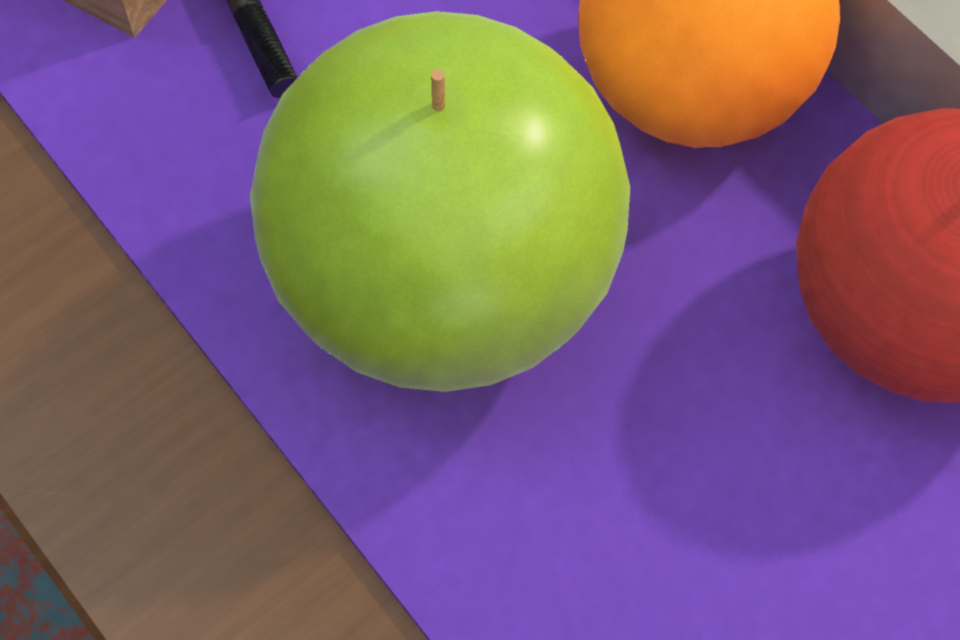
- Which is nearer to the camera, would you say: pixel (842, 257) or the bolt at (263, 45)?
= pixel (842, 257)
- What's the range from the camera to pixel (455, 379), in m? Leave out the unit.
= 0.306
- Estimate depth: pixel (942, 118). Give it in m. Leave out the unit.
= 0.312
- Depth reading at pixel (244, 415), in m? Leave out the unit.
= 0.341
